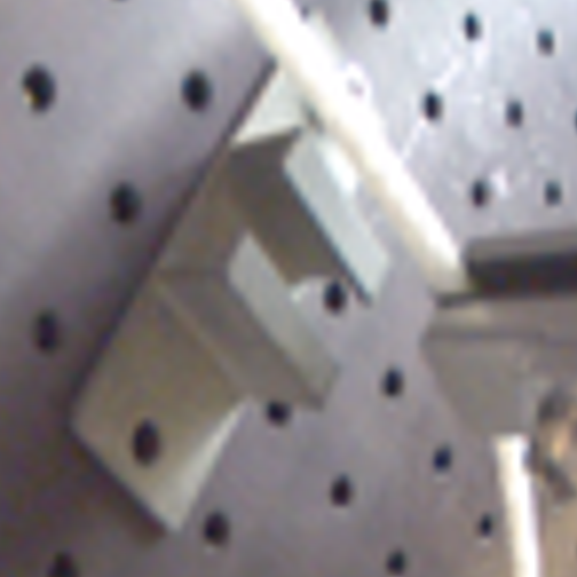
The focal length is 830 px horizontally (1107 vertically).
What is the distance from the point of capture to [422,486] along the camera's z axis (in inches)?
8.33

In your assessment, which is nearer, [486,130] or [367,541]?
[367,541]

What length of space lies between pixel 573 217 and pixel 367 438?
9.6cm

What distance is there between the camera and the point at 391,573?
213 mm

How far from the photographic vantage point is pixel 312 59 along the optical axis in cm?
12.0

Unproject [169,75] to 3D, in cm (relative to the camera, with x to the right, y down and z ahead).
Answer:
(-2.4, -3.3, 16.6)

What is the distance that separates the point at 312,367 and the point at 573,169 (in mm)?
134

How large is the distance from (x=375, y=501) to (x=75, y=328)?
0.085 metres

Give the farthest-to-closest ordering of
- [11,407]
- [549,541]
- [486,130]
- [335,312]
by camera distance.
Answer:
[549,541] > [486,130] > [335,312] > [11,407]

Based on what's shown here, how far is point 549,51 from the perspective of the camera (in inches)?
9.68

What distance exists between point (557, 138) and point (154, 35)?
0.443ft

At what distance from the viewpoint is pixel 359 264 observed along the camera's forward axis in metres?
0.160

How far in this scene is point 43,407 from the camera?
0.498 feet

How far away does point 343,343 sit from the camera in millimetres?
195

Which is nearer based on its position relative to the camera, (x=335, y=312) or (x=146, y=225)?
(x=146, y=225)

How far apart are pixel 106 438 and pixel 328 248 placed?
5.0 centimetres

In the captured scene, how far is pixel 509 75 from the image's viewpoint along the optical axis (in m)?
0.230

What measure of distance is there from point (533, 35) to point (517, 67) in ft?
0.039

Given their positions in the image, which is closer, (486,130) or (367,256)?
(367,256)

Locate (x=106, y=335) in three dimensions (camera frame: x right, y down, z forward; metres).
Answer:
(-0.035, 0.007, 0.159)

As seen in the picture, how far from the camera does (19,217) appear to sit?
0.148 meters

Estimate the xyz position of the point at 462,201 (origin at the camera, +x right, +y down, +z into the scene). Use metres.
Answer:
(0.046, -0.018, 0.218)

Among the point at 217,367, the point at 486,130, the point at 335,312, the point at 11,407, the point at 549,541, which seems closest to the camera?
the point at 11,407
